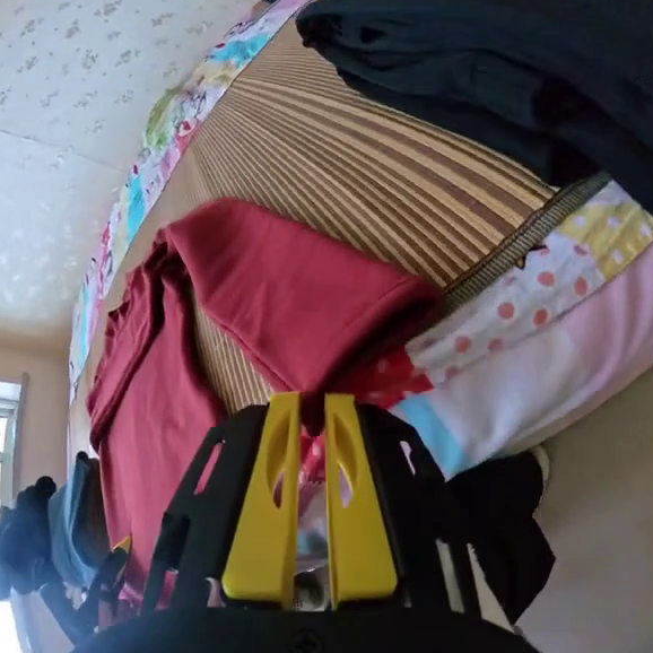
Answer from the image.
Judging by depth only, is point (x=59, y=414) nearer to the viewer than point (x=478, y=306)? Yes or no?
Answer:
no
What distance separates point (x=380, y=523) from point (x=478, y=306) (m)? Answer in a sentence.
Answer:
The Euclidean distance from point (x=380, y=523) to point (x=478, y=306) measures 0.126 m.
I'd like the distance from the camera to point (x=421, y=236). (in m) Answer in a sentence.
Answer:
Measured from the camera, point (x=421, y=236) is 0.200 m away.
